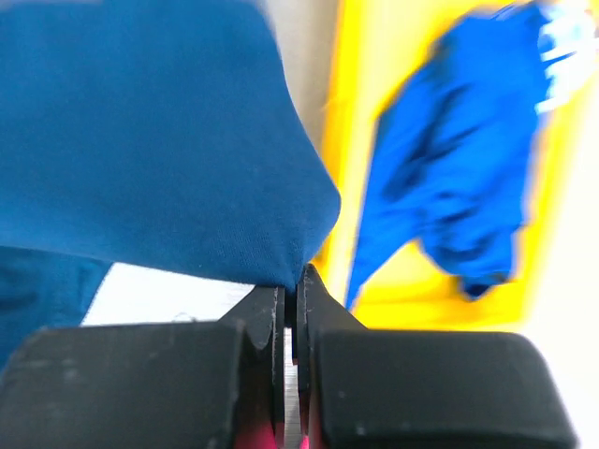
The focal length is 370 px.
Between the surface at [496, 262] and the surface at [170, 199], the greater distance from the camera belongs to the surface at [496, 262].
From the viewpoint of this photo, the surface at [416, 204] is 0.31 meters away.
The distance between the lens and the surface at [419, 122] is 0.30 meters.
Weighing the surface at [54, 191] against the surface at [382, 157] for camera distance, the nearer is the surface at [54, 191].
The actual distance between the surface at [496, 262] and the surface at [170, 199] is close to 0.29 meters.
